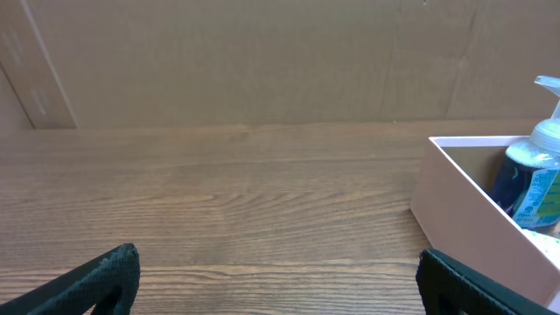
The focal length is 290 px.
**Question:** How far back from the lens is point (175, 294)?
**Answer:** about 10.7 in

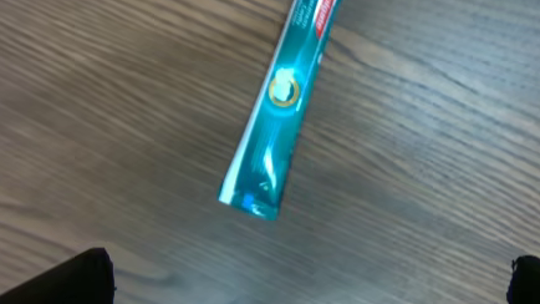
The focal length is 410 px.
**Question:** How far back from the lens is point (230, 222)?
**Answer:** about 9.0 in

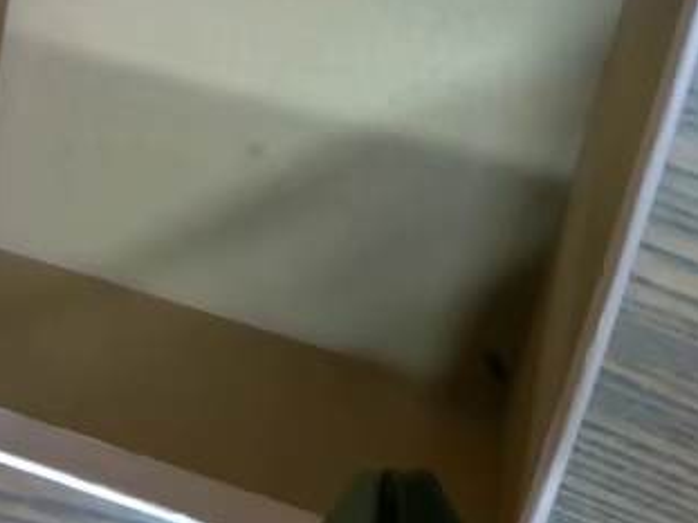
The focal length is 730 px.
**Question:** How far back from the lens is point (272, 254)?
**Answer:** about 8.8 in

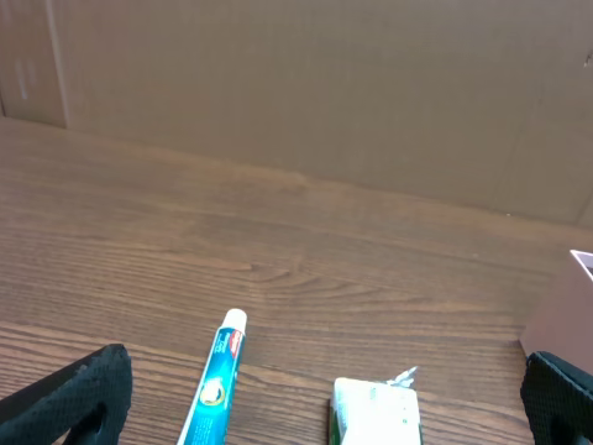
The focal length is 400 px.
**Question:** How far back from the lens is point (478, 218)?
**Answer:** about 22.8 in

